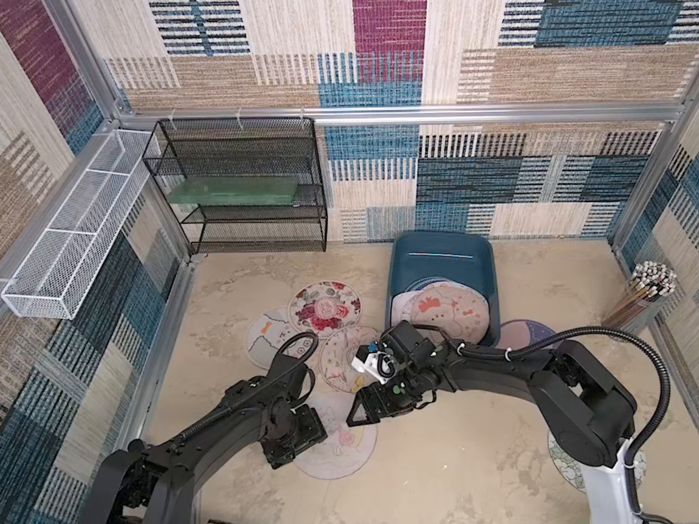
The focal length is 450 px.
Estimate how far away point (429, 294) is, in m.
1.10
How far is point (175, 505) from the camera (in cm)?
43.1
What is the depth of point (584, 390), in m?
0.57
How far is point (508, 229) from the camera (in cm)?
125.0
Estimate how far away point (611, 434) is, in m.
0.54
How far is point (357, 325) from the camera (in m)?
1.07
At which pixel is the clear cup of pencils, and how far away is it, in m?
(652, 282), 0.901 m
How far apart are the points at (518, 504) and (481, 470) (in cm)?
8.4
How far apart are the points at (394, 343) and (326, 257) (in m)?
0.48
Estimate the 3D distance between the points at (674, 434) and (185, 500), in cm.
90.3
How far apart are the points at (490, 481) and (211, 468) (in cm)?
54.1
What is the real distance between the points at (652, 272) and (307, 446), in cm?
75.4
